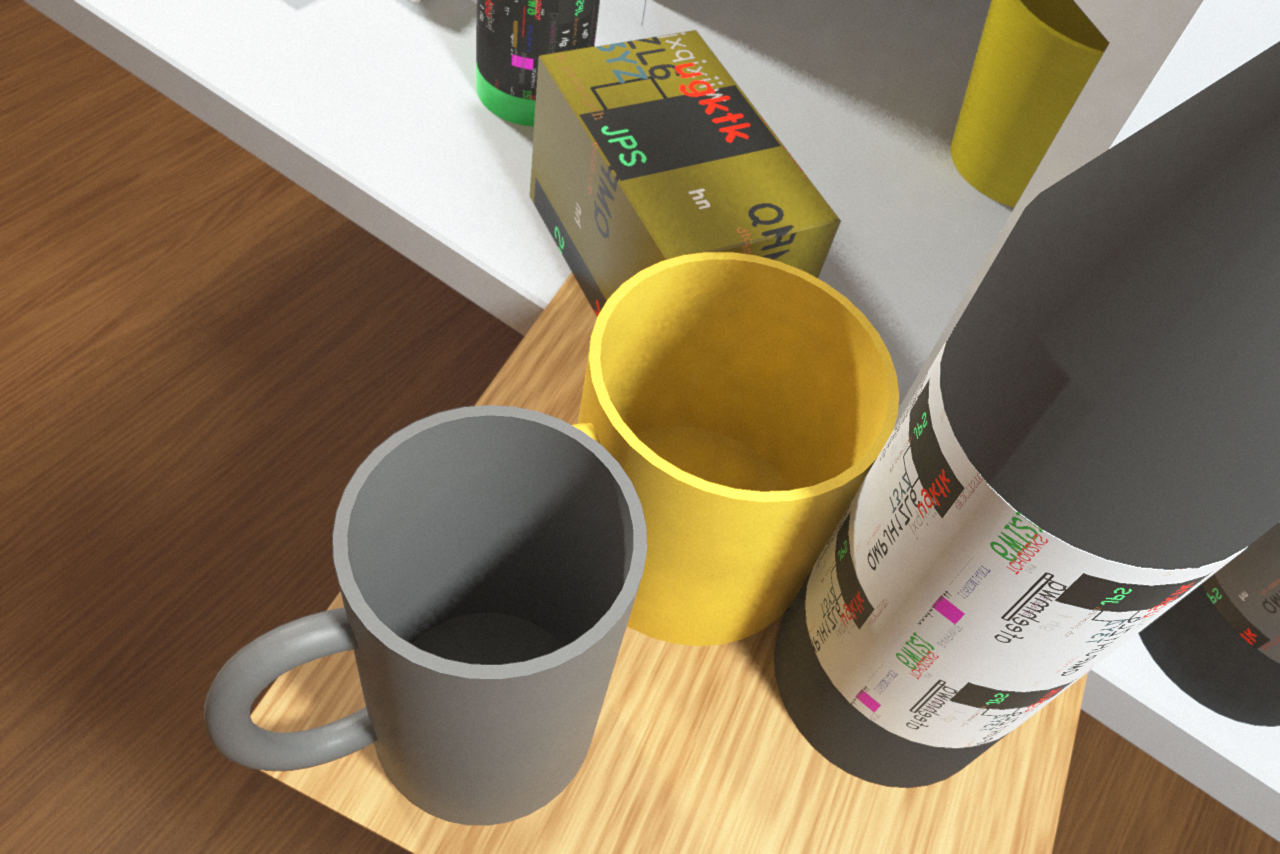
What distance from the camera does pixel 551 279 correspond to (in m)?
0.433

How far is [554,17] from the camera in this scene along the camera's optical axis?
441 mm

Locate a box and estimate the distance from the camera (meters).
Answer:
[663, 165], 0.371 meters

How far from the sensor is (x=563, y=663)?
0.708 feet

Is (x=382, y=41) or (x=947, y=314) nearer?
(x=947, y=314)

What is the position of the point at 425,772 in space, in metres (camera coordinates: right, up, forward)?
(-0.056, -0.090, 0.271)

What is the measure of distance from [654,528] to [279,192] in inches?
52.70

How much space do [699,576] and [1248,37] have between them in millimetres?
190

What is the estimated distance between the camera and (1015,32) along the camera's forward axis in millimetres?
413

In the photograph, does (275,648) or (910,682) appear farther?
(910,682)

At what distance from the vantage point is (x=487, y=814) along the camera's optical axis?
11.59 inches

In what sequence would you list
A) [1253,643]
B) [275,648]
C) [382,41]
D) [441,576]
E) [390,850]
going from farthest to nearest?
[390,850] > [382,41] > [1253,643] > [441,576] > [275,648]

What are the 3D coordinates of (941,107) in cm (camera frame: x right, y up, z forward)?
(14.8, 15.7, 50.9)

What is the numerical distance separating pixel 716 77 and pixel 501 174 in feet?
0.369

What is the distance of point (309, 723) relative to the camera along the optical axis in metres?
0.314

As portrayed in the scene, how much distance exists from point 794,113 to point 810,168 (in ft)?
0.125

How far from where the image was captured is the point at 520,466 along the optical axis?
0.873 ft

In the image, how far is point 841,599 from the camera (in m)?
0.284
